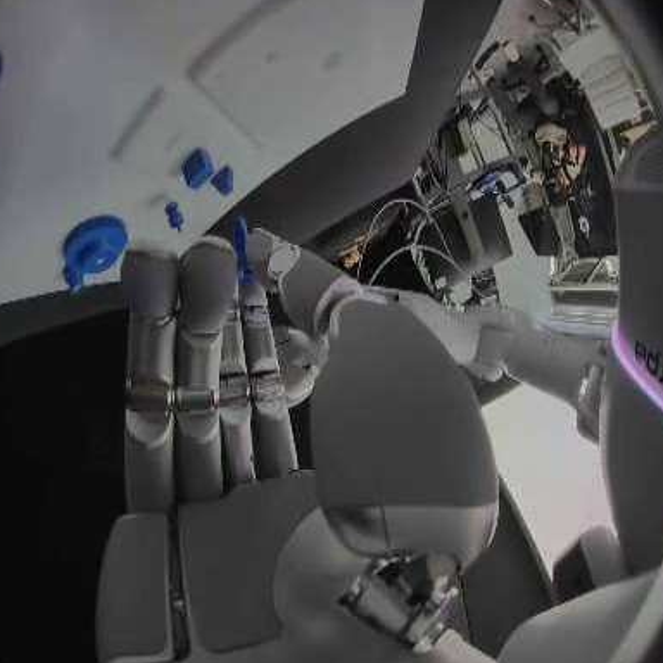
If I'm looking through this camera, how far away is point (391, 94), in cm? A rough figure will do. 20 cm
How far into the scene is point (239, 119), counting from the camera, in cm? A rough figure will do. 14 cm
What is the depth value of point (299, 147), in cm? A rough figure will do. 22 cm
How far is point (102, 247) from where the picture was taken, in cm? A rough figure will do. 13 cm
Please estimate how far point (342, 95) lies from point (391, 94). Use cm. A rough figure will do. 7 cm
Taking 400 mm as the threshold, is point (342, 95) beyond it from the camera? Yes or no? no
